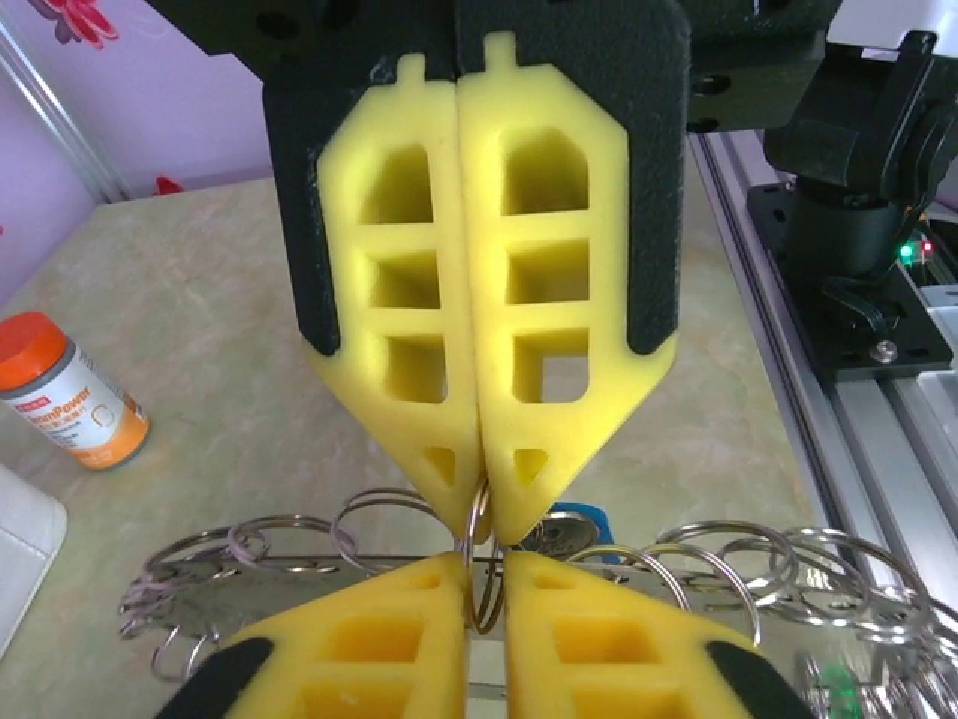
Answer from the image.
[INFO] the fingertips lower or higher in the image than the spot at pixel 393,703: Higher
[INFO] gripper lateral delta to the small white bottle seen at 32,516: Left: 277mm
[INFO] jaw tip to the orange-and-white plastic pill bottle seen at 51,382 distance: 369mm
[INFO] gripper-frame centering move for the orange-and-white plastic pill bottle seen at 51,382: Left: 266mm and down: 113mm
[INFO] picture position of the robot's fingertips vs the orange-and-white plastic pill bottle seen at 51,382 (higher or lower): Lower
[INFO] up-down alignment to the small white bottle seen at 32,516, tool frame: Down: 184mm
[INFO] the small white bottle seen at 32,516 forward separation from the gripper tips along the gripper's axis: 189mm
